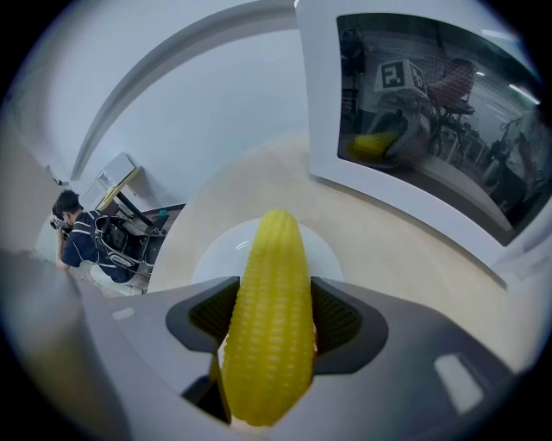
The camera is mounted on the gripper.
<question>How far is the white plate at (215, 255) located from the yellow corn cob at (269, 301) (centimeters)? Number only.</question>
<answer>9.7</answer>
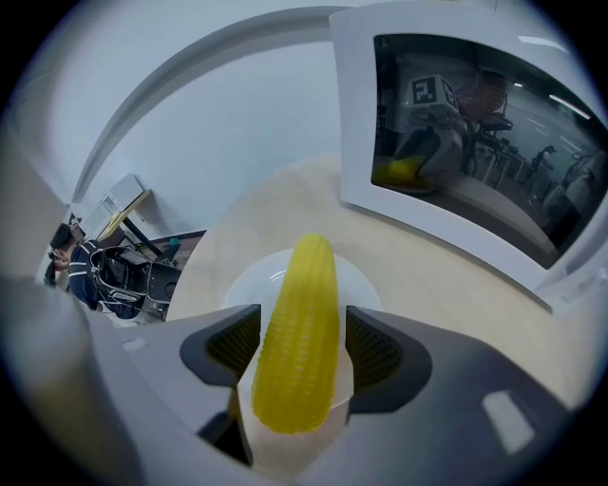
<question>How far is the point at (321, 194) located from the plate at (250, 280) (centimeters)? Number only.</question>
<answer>20.4</answer>
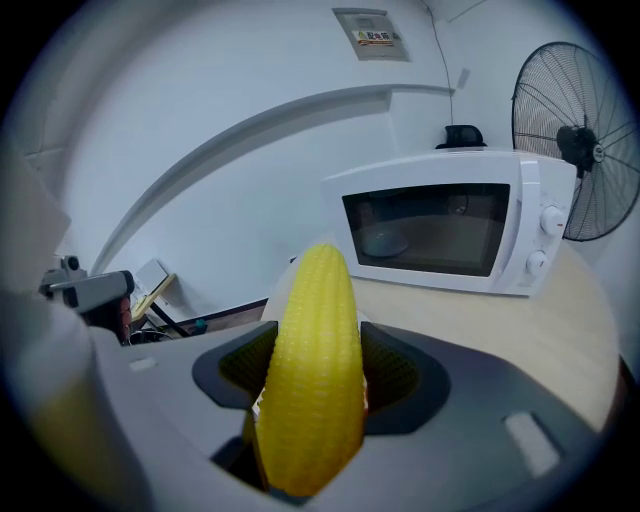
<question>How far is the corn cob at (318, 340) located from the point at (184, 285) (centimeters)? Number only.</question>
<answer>199.0</answer>
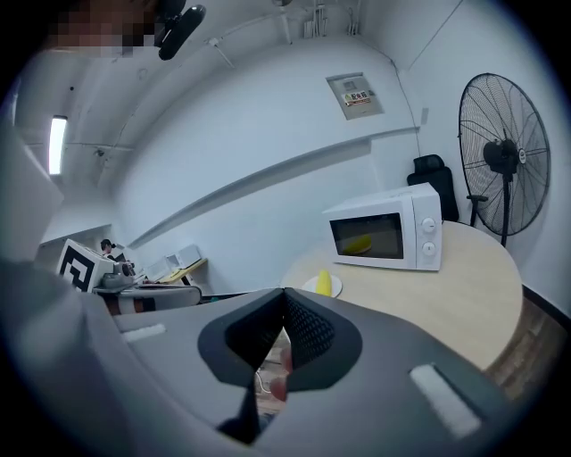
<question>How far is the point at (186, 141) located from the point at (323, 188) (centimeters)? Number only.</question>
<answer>180.4</answer>
